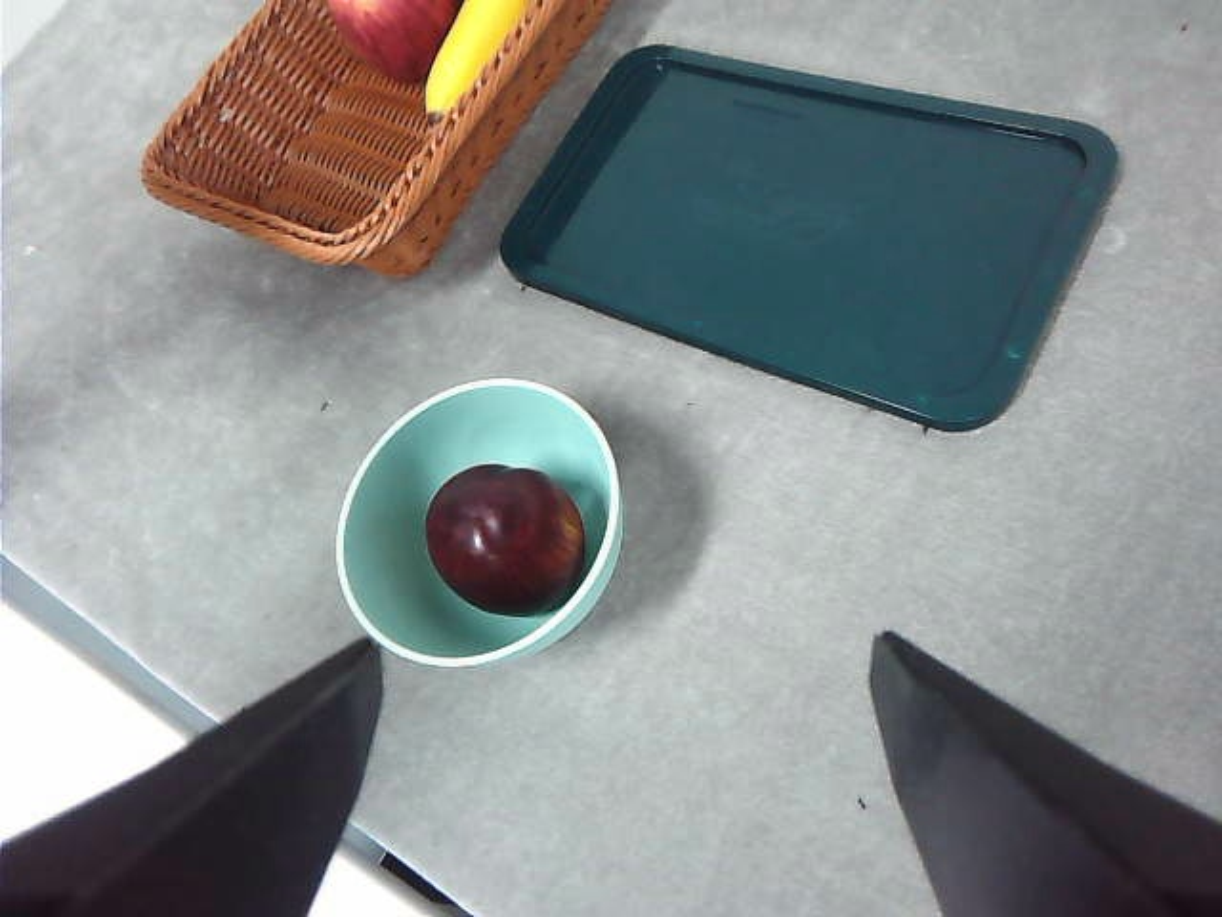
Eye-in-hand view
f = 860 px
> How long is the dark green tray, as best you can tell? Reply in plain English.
At full length, the dark green tray measures close to 0.271 metres.
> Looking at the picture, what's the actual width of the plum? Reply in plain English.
The width across the plum works out to 0.064 metres.
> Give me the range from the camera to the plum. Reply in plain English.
The camera sees the plum at a depth of 0.326 metres.
